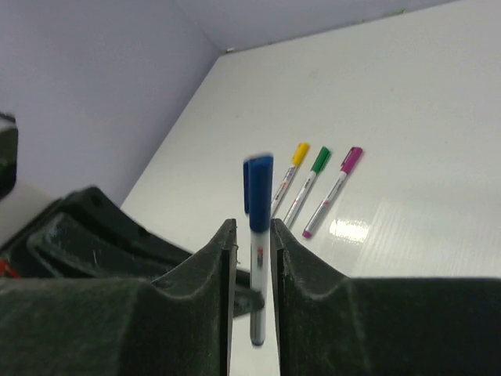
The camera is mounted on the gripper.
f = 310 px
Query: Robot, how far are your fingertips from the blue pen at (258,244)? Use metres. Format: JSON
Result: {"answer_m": 0.016}
